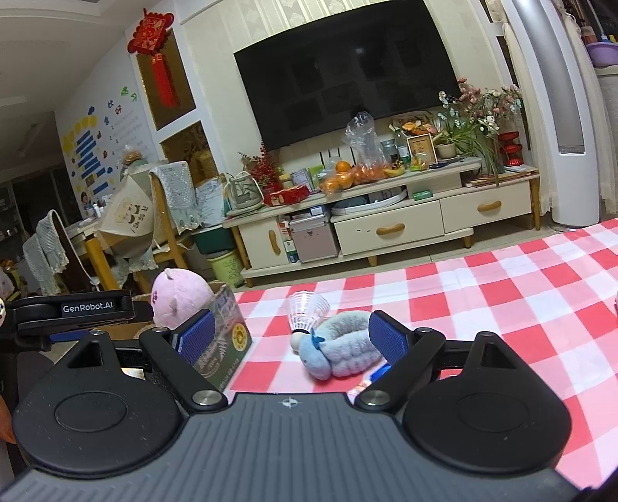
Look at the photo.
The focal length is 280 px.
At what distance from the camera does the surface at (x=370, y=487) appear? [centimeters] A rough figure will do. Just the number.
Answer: 4
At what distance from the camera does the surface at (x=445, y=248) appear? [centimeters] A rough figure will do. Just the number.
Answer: 127
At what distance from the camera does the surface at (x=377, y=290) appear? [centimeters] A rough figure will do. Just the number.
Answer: 41
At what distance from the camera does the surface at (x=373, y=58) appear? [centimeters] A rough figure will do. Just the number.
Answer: 121
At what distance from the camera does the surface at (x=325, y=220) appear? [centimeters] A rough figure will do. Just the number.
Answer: 134
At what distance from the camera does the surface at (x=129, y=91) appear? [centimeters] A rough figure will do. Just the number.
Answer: 170
